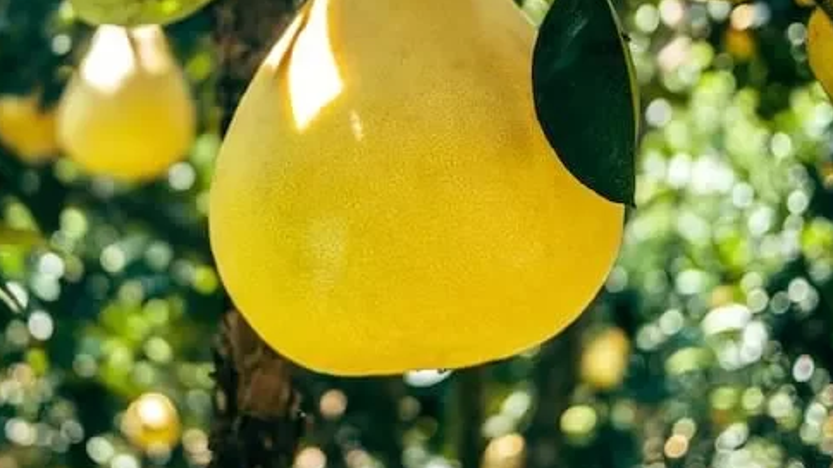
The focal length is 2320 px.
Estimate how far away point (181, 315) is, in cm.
236.0
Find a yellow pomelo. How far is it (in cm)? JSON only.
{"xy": [403, 176], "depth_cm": 90.3}
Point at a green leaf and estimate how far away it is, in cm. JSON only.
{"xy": [587, 88], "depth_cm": 85.5}
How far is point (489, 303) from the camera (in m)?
0.915
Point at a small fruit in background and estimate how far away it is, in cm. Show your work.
Pixel: (128, 105)
Edge pixels: (119, 179), (135, 28)
Apparent size = √((135 − 119)² + (179 − 28)²) = 152 px
Actual size ≈ 14.2 cm
Depth = focal length × actual size ÷ apparent size = 2320 × 14.2 ÷ 152 = 216.7 cm
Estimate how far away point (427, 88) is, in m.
0.922
